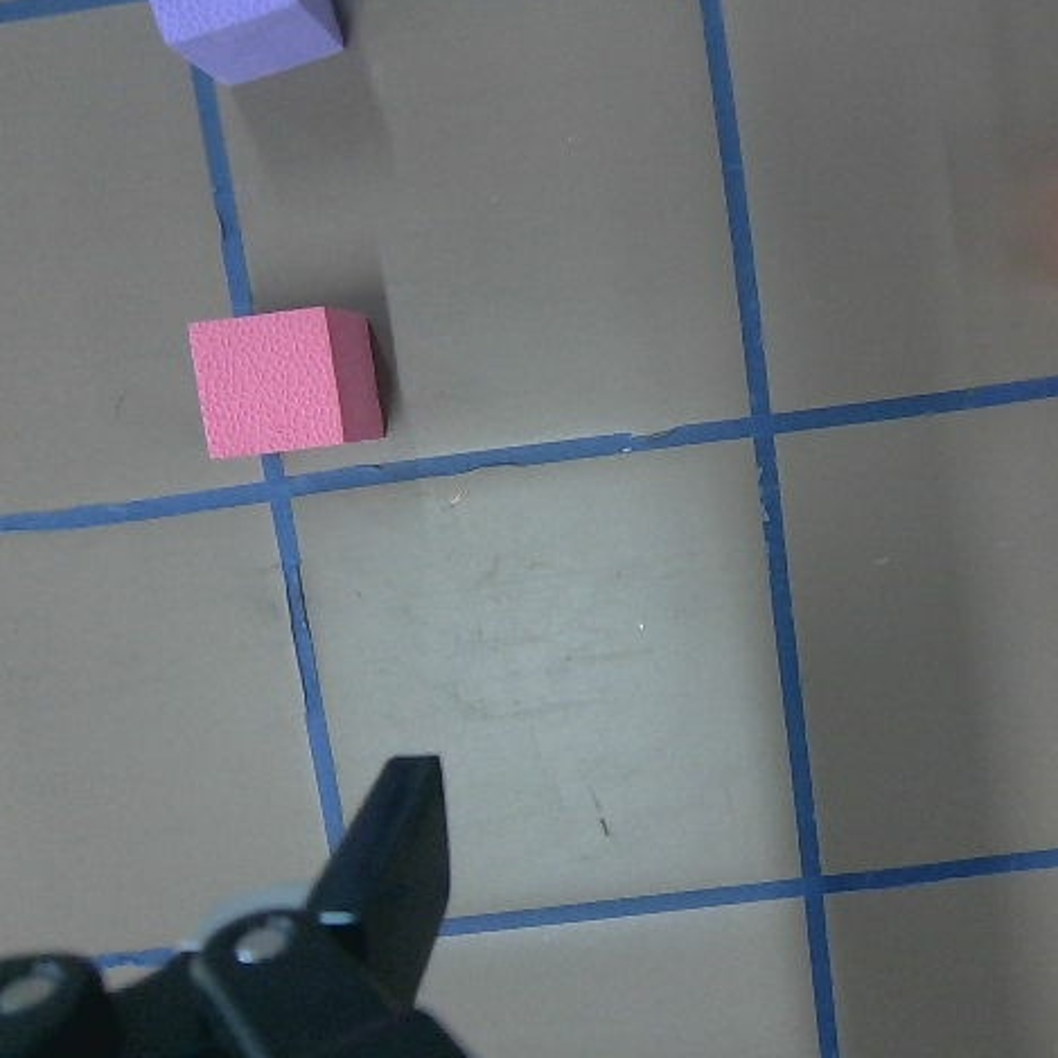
If the camera had to face away from the pinkish-red block seen at (285, 380), which way would it rotate, left or right? -> Right
Suppose the pinkish-red block seen at (285, 380) gets flicked horizontally so it leaves the picture as soon as possible. Does it go left or right? -> Left
